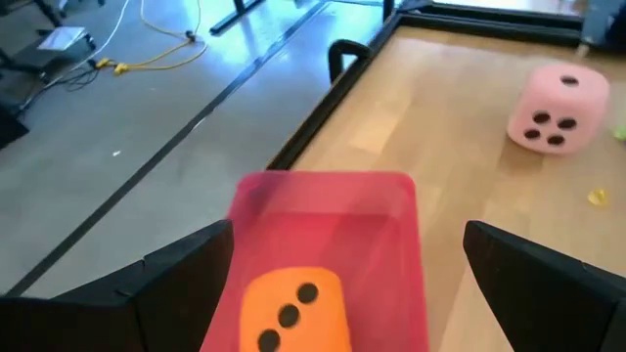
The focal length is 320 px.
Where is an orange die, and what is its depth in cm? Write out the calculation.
Position in the image: (294, 322)
Opposite edges: (242, 309), (344, 309)
Apparent size = 344 - 242 = 102 px
Actual size ≈ 8.1 cm
Distance from the camera = focal length · actual size / apparent size = 320 · 8.1 / 102 = 25.4 cm
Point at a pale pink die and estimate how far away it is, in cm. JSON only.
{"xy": [555, 121], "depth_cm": 37.6}
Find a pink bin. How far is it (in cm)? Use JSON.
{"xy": [331, 220], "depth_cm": 39.3}
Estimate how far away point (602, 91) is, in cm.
35.3
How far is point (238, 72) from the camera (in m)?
2.067
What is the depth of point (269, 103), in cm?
182.1
